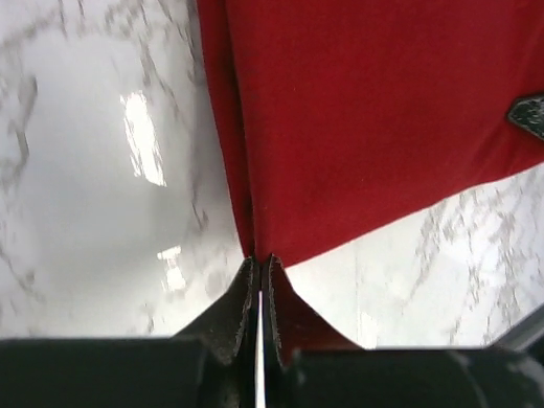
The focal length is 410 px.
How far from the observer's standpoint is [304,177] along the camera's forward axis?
172 millimetres

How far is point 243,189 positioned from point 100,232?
0.179ft

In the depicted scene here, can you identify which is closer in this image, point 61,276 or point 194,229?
point 61,276

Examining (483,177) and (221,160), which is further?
(483,177)

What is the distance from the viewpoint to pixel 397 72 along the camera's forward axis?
0.19 m

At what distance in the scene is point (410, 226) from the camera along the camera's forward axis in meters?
0.24

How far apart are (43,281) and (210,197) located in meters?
0.07

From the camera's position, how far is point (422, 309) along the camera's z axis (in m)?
0.27

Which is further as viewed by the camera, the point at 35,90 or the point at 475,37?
the point at 475,37

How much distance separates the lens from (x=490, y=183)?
0.898 feet

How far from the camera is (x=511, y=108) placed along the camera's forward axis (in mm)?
242

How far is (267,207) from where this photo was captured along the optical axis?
0.16 m

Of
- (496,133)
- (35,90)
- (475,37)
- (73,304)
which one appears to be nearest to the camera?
(35,90)

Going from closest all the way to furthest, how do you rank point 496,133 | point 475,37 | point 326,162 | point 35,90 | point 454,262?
1. point 35,90
2. point 326,162
3. point 475,37
4. point 496,133
5. point 454,262

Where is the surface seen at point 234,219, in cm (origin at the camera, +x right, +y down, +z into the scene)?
(-1.5, 0.6, 16.6)

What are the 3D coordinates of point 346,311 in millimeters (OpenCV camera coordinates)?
(42, 60, 227)

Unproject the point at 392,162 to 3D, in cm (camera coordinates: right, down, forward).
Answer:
(5.8, -2.0, 19.7)

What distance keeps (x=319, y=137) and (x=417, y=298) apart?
148 mm

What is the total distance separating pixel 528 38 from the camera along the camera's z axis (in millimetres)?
231

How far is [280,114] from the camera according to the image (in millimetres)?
158

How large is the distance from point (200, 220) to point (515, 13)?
0.655 ft

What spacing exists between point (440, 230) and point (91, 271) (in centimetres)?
20.4

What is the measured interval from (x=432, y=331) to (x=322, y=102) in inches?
7.84
